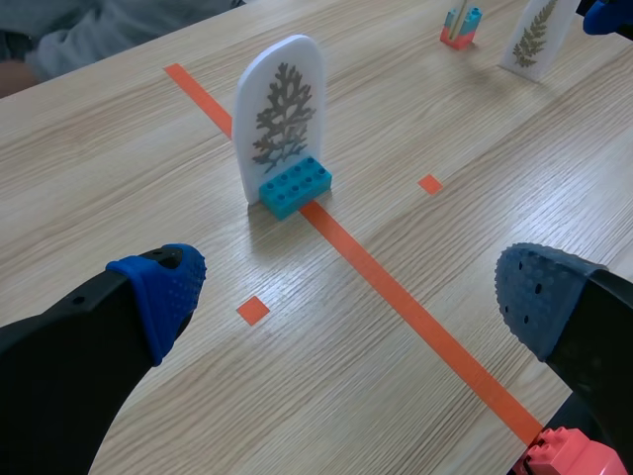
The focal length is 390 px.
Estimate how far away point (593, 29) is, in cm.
22.6
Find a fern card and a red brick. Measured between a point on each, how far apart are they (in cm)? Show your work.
Fern card: at (535, 35), depth ≈ 45.1 cm
Red brick: at (569, 457), depth ≈ 25.3 cm
Difference in the image plane ≈ 39.7 cm
Depth difference = 45.1 − 25.3 = 19.8 cm
Distance = √(difference in the image plane² + depth difference²) = √(39.7² + 19.8²) = 44.4 cm
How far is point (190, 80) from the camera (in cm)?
46.8
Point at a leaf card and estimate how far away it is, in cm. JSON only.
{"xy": [282, 119], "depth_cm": 31.3}
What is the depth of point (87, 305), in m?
0.074
